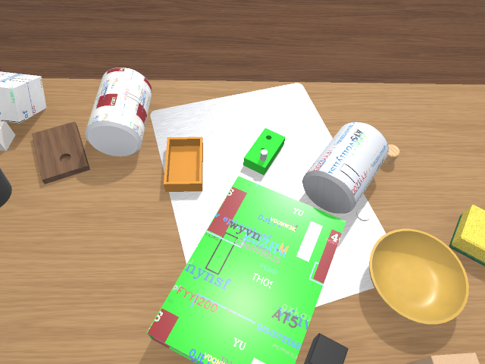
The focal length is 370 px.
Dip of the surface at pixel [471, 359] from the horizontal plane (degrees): 0 deg
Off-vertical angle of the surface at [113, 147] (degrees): 0 deg
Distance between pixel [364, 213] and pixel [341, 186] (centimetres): 8 cm
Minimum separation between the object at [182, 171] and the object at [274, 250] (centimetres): 4 cm
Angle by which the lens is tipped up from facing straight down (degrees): 33 deg
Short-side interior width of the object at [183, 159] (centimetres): 4 cm
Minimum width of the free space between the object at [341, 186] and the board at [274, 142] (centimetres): 6 cm
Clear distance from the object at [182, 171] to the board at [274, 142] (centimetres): 6 cm
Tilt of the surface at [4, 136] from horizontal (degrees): 90 deg
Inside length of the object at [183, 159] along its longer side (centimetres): 7 cm
